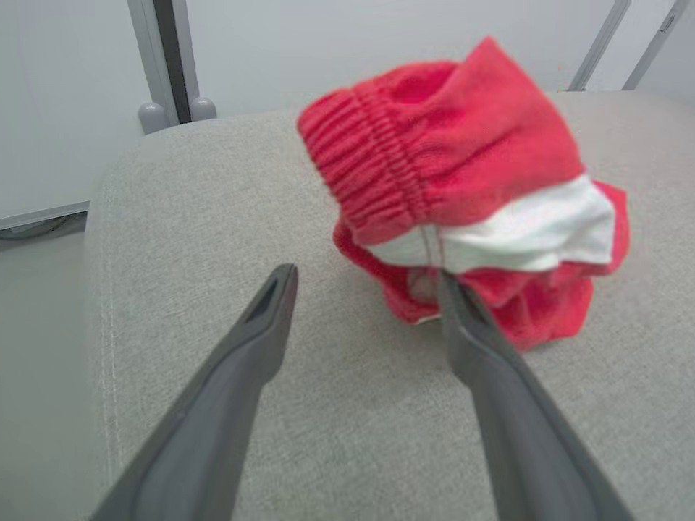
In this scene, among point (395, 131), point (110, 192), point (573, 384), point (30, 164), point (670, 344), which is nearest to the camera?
point (395, 131)

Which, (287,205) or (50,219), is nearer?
(287,205)

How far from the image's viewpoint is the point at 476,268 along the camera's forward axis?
91 mm

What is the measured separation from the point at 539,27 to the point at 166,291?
3.352ft

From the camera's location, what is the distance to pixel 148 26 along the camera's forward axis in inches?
19.89

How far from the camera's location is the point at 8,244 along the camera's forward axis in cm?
65.4

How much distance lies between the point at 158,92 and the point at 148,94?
0.046ft

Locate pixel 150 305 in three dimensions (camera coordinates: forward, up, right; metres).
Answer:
(0.208, -0.026, -0.112)

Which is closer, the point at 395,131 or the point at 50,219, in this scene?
the point at 395,131

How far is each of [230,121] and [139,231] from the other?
0.162m

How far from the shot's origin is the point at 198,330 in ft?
0.635

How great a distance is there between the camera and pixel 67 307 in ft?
1.928

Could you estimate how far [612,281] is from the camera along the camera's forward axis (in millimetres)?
231

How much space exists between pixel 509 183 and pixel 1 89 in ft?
2.204

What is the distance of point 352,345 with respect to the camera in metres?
0.187

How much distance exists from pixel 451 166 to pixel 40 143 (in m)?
0.691

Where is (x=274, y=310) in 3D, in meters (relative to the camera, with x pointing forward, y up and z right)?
(0.087, -0.012, -0.018)

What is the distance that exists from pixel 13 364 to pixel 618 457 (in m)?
0.713

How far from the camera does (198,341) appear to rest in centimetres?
18.9

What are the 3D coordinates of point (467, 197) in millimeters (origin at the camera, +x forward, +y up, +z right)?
(80, 15, 28)

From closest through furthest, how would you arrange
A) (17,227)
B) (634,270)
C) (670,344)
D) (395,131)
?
(395,131)
(670,344)
(634,270)
(17,227)

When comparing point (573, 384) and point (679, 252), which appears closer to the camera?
point (573, 384)

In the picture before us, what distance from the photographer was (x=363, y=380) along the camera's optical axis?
0.576 ft
